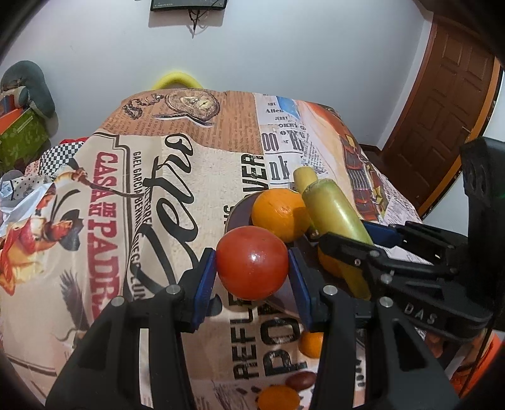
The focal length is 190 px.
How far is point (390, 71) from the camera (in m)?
1.145
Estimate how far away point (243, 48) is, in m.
0.874
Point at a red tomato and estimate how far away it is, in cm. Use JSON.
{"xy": [251, 256], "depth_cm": 10.5}
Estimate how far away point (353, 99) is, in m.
1.341
